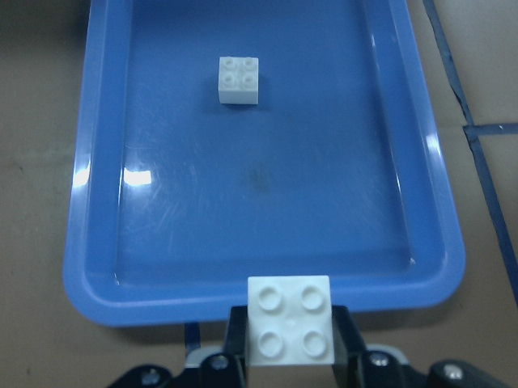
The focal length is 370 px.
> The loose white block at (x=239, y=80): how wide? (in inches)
1.2
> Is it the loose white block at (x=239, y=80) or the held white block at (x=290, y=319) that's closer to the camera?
held white block
